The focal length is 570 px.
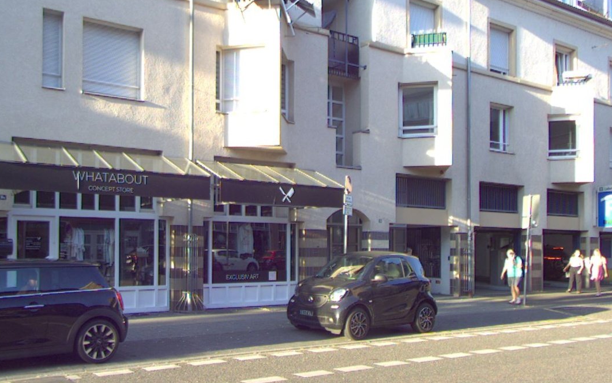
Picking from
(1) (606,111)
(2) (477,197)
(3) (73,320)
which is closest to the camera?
(3) (73,320)

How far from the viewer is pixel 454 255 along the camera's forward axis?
1988 centimetres

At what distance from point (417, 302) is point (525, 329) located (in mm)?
2120

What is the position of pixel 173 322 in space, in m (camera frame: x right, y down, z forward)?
(-2.66, 2.53, 11.09)

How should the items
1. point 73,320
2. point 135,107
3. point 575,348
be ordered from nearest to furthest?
point 73,320 → point 575,348 → point 135,107

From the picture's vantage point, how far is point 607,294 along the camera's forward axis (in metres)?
21.0

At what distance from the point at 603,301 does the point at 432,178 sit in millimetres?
6298

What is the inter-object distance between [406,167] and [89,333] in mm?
12963

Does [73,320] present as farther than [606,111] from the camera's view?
No

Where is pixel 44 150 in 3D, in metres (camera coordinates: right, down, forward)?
(-5.62, -0.87, 11.66)

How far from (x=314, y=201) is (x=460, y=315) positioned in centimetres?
431

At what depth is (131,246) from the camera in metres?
13.6

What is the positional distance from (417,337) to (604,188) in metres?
17.7

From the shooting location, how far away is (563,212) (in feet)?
90.9

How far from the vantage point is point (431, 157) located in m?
18.4

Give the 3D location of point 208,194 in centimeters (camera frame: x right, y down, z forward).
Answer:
(-246, 6, 1409)

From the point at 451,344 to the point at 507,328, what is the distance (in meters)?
2.81

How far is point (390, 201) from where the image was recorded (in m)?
18.1

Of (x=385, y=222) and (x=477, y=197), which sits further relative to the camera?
(x=477, y=197)

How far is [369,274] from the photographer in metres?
10.8

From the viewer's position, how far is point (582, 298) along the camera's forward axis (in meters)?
19.3

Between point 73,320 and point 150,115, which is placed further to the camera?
point 150,115

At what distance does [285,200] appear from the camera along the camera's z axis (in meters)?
14.0
